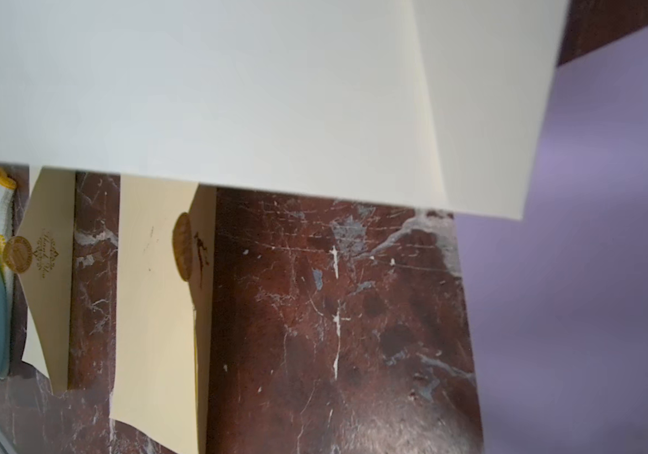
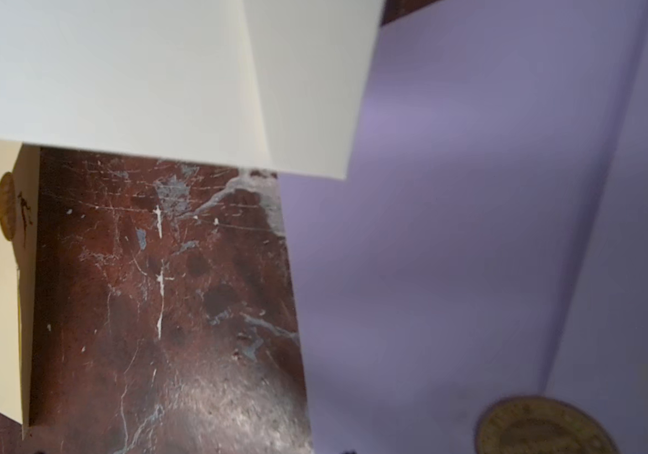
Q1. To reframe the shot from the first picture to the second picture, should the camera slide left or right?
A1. right

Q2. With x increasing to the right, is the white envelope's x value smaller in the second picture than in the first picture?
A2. yes

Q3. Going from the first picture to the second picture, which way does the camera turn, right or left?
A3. right

